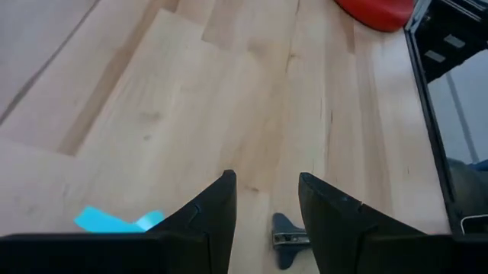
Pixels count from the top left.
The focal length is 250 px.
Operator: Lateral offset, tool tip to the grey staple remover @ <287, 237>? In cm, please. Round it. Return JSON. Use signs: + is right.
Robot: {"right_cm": 2}
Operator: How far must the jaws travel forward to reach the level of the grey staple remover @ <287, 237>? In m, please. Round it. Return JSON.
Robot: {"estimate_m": 0.06}
